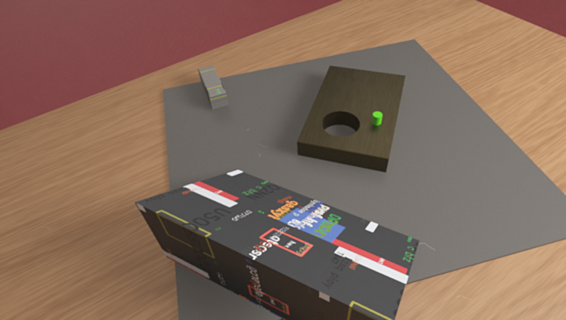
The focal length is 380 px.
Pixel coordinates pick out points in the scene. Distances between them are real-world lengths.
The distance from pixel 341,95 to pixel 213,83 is 127 mm.
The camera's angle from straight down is 43°.
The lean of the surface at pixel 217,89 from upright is 90°.
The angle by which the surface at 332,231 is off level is 36°.
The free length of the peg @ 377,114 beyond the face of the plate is 9 mm.
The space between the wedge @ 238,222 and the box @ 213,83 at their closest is 85 mm.
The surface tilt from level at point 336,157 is 90°.
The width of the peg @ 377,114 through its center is 8 mm.
